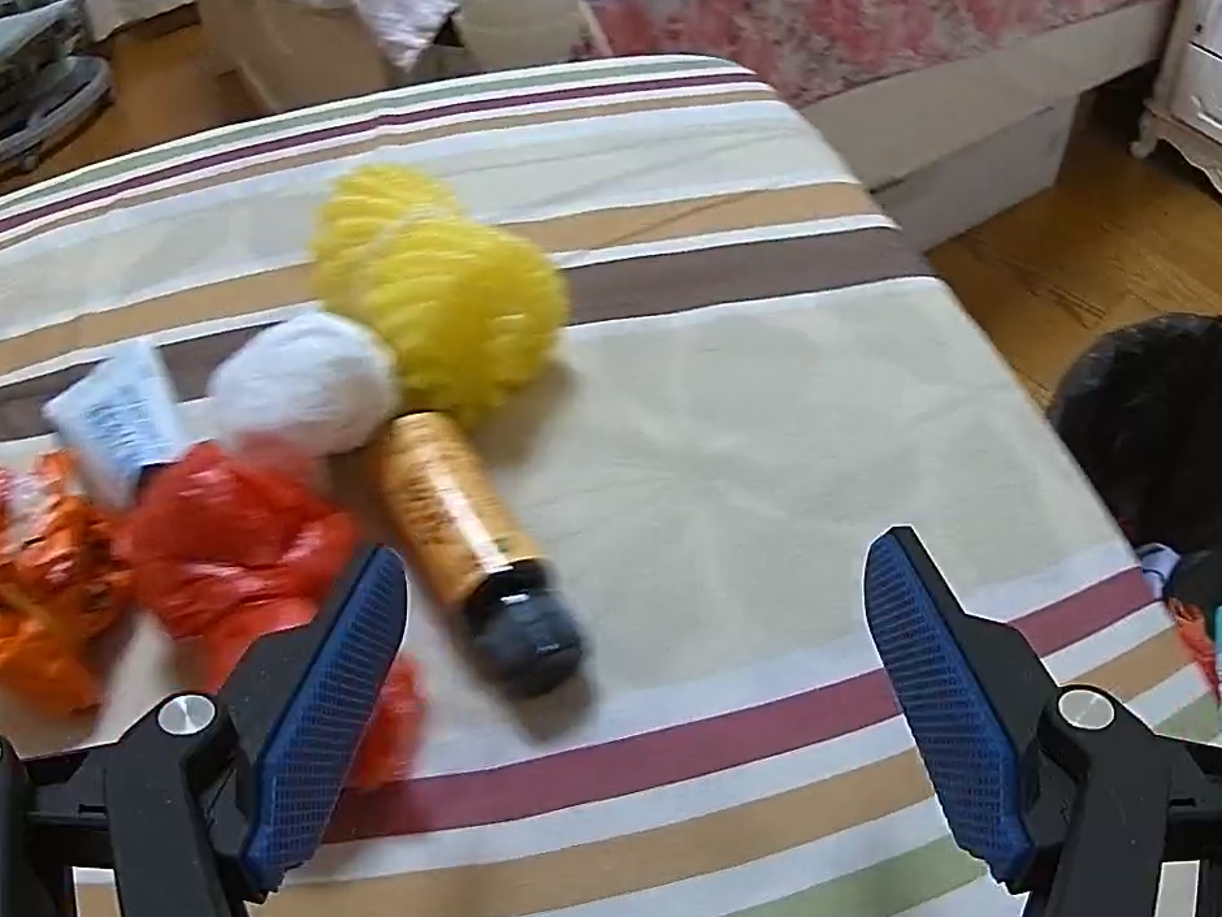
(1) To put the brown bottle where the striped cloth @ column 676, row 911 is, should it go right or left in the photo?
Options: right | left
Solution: right
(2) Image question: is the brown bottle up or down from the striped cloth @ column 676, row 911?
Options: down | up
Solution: up
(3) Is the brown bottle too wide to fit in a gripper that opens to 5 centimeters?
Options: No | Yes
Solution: No
